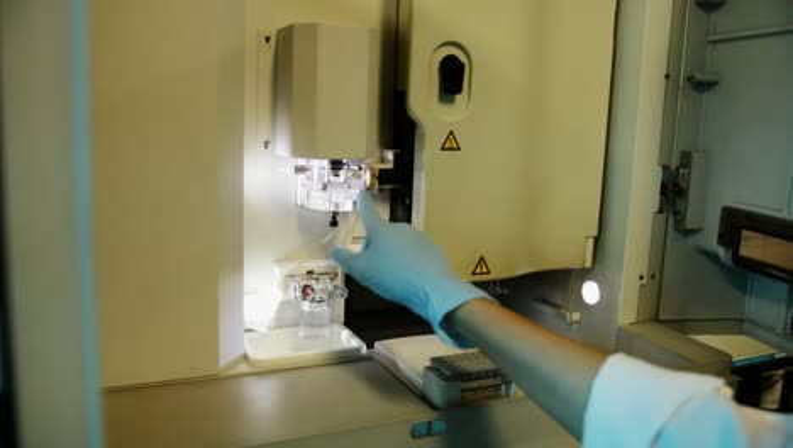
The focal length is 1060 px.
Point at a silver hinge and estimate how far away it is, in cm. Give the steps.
Position in the image: (683, 192)
Endpoints: (683, 231), (685, 151)
Apparent span = sqrt((685 - 683)^2 + (231 - 151)^2) = 80 px
Actual span ≈ 11.1 cm
Depth = focal length * actual span / apparent span = 1060 * 11.1 / 80 = 147.1 cm
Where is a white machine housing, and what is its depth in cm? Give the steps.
Position in the image: (326, 92)
Endpoints: (324, 24), (329, 158)
Apparent span = sqrt((329 - 324)^2 + (158 - 24)^2) = 134 px
Actual span ≈ 16.8 cm
Depth = focal length * actual span / apparent span = 1060 * 16.8 / 134 = 132.9 cm
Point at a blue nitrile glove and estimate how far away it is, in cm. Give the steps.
Position in the image: (407, 270)
Endpoints: (358, 211), (470, 345)
Apparent span = sqrt((470 - 358)^2 + (345 - 211)^2) = 175 px
Actual span ≈ 20.2 cm
Depth = focal length * actual span / apparent span = 1060 * 20.2 / 175 = 122.4 cm
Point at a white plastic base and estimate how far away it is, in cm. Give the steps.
Position in the image: (300, 348)
Endpoints: (246, 350), (365, 345)
Apparent span = sqrt((365 - 246)^2 + (350 - 345)^2) = 119 px
Actual span ≈ 15.8 cm
Depth = focal length * actual span / apparent span = 1060 * 15.8 / 119 = 140.7 cm
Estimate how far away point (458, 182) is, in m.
1.410
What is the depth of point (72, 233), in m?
0.789
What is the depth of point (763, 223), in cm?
138.6
